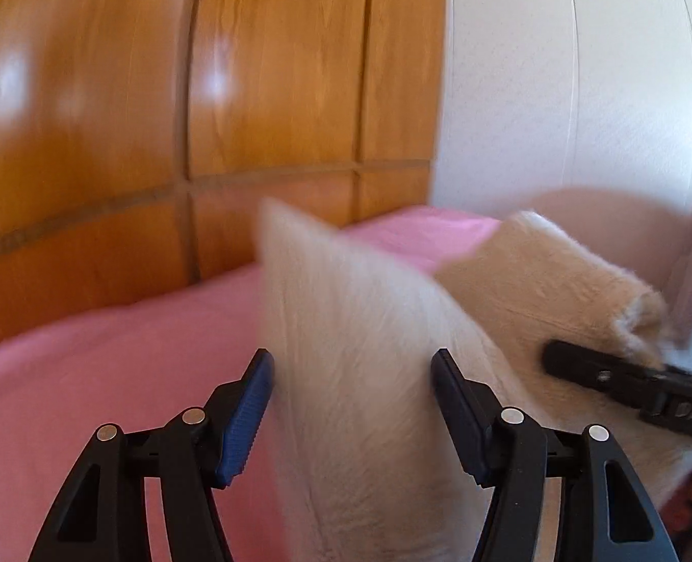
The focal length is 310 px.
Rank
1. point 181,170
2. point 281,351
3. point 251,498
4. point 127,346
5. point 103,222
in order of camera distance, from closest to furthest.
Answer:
point 281,351, point 251,498, point 127,346, point 103,222, point 181,170

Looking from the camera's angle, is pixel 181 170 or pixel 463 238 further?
pixel 463 238

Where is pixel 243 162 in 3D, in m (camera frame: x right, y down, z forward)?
(-0.169, -0.194, 0.475)

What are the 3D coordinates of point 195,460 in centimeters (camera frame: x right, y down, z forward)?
(-3.5, 4.1, 5.8)

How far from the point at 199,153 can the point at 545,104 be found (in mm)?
880

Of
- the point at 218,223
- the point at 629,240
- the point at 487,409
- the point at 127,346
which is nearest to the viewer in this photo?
the point at 487,409

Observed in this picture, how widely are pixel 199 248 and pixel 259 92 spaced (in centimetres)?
27.4

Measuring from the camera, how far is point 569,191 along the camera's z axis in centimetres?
71.8

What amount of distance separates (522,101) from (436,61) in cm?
29.2

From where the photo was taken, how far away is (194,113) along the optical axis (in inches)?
14.89

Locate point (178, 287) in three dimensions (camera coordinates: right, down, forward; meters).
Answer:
(-0.266, 0.010, 0.453)

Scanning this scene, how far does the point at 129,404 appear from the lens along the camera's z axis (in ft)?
0.708

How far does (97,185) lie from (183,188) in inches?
5.37

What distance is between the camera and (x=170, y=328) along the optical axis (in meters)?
0.321

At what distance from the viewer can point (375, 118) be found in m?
0.674

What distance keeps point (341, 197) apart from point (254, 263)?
0.249m

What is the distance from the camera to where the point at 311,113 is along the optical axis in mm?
539

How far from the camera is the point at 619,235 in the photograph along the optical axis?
655 millimetres

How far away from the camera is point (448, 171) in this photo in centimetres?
92.4

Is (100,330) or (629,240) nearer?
(100,330)

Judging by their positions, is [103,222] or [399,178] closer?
[103,222]

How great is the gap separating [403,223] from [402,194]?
187 mm

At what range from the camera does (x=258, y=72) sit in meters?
0.425
